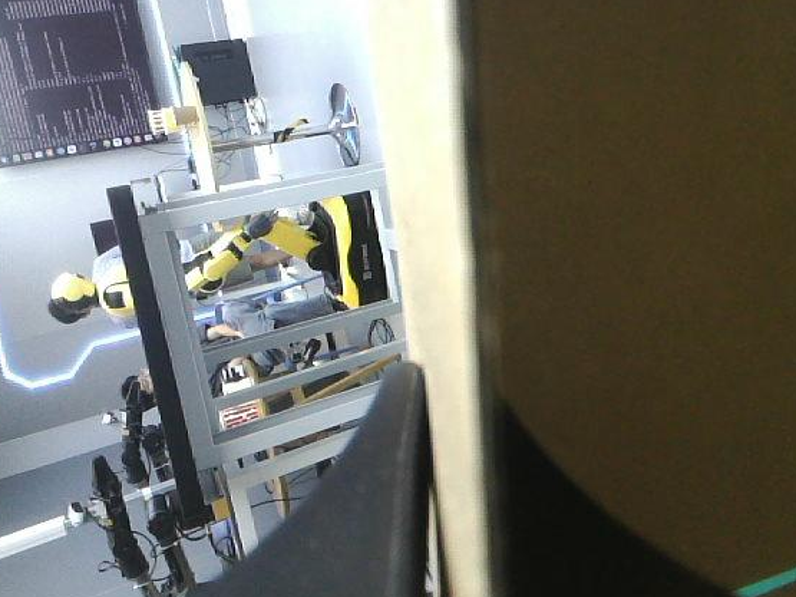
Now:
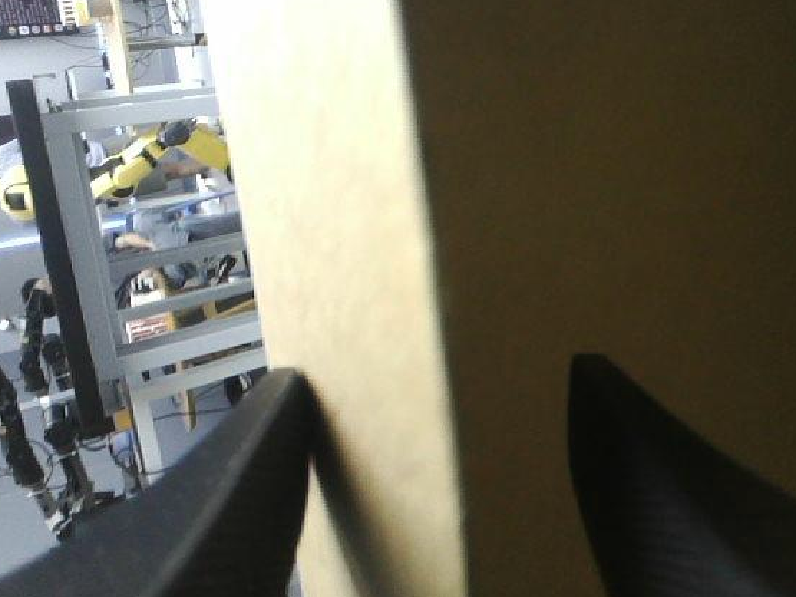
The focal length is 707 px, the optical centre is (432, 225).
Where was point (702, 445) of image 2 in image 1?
on the gripper
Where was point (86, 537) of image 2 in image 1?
on the gripper
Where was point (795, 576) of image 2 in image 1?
on the gripper
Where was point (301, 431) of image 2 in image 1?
on the gripper
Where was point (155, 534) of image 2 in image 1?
on the gripper
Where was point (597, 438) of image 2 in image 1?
on the gripper
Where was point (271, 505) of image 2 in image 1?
on the gripper
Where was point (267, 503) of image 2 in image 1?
on the gripper
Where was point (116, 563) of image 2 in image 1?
on the gripper
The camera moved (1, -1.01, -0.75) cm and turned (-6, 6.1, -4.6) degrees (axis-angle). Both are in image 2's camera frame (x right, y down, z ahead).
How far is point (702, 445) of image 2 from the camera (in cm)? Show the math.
Match in image 1: it moves with the camera, so can't triangulate
Estimated depth ~ 8.7 cm
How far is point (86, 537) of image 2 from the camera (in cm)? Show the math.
Match in image 1: it moves with the camera, so can't triangulate
Estimated depth ~ 7.2 cm
